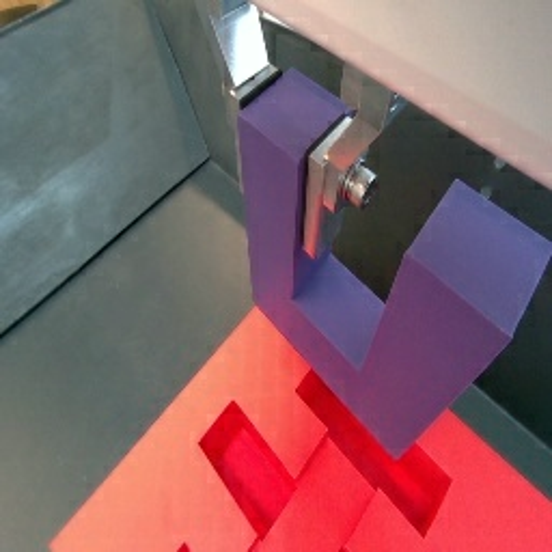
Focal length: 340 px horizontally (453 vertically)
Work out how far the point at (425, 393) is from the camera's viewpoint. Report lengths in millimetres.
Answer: 123
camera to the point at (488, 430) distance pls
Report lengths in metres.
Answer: 0.271
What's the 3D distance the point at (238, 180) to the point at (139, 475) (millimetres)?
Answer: 292
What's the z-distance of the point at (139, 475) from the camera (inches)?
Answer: 9.1
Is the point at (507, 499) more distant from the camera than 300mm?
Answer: no
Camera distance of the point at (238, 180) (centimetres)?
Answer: 44.0
